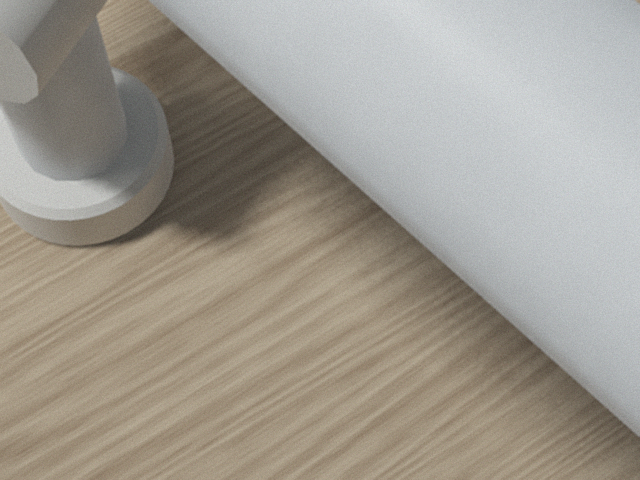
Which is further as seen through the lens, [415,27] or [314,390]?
[314,390]

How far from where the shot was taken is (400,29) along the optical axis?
7.28 inches

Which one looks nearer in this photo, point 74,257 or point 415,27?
point 415,27

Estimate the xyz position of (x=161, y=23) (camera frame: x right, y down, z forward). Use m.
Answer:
(-0.090, -0.123, 0.670)

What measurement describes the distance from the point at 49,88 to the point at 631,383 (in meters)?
0.382

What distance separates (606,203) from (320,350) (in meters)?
0.410

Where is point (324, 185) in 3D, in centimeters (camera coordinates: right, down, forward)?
(0.2, -2.9, 62.0)

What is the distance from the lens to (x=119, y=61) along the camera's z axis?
2.159ft

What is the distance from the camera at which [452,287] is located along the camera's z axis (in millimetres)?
592

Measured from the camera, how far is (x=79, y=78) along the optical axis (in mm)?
519

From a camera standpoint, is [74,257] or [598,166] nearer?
[598,166]

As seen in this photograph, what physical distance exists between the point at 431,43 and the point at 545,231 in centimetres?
3.4

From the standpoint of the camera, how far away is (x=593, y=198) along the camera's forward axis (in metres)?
0.174

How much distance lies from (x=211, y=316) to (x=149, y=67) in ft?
0.514

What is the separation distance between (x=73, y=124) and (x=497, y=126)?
1.281 feet

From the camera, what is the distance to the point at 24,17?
0.451m

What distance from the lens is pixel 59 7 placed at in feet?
1.519

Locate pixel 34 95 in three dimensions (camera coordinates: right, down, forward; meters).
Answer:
(-0.116, -0.059, 0.479)

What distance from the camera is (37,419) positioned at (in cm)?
56.2

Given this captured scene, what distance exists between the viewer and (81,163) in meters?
0.570

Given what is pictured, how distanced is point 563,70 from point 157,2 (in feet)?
0.271
